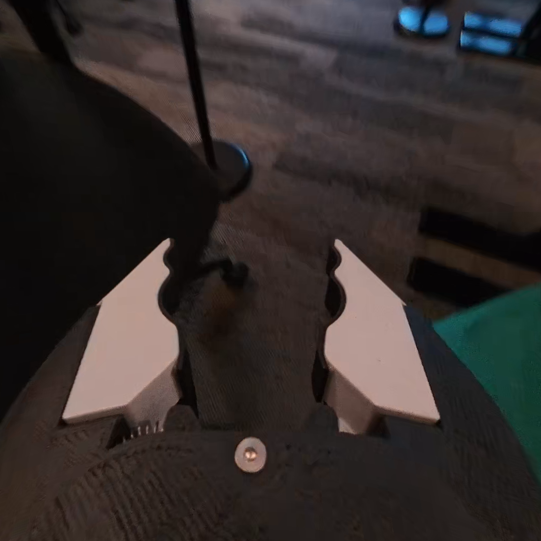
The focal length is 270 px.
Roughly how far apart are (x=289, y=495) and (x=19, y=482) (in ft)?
0.16

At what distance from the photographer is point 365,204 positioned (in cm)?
81.4

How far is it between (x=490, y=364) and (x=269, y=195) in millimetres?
615

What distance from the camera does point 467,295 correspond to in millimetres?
697

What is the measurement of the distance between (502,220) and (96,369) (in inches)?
41.03

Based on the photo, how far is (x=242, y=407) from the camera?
1.828 ft

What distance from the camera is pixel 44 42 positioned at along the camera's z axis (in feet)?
0.97

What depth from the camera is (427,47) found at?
4.032ft

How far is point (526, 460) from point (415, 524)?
30 mm

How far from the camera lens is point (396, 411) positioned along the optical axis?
6.3cm

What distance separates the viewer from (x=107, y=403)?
0.06 m

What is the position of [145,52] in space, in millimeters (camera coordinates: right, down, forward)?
(-527, -911, 1099)

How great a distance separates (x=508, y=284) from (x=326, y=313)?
1.557ft

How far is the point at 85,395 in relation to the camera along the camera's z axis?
0.06m

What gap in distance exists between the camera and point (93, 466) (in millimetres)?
48

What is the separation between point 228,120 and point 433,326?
2.876 feet

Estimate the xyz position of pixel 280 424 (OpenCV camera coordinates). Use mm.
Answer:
(16, 302, 547)

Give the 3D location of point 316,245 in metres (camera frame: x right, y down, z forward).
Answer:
(0.117, -0.066, 0.738)
